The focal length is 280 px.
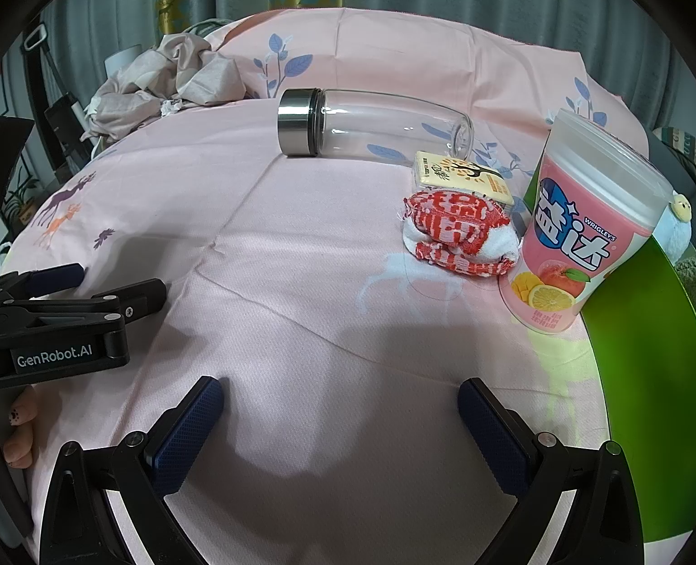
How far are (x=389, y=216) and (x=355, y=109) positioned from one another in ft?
0.346

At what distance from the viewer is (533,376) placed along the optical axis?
110 mm

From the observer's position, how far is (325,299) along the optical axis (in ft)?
0.446

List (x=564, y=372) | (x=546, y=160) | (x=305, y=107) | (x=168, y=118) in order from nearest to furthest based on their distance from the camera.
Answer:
(x=546, y=160)
(x=564, y=372)
(x=305, y=107)
(x=168, y=118)

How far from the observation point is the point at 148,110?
341 millimetres

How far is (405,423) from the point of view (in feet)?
0.323

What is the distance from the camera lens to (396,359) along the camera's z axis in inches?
4.59

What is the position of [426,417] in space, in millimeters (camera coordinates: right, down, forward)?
(32, 54, 100)

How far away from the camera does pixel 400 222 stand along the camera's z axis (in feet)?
0.586

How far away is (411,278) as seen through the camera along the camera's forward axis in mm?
147

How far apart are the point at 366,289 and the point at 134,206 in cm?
21.9

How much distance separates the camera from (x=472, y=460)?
0.087 m

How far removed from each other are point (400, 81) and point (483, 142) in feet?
0.692

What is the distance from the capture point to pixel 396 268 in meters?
0.151

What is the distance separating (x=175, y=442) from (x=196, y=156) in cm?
28.3

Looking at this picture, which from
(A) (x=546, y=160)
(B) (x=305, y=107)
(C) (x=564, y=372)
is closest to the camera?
(A) (x=546, y=160)

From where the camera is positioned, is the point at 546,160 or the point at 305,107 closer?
the point at 546,160

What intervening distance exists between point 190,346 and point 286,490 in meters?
0.078

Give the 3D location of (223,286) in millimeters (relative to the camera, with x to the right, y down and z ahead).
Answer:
(-66, 2, 139)

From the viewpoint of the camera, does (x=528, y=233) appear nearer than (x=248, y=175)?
Yes

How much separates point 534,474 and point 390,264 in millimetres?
124

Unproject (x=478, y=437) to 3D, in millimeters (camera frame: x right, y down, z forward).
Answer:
(48, 56, 83)

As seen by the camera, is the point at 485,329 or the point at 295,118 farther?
the point at 295,118
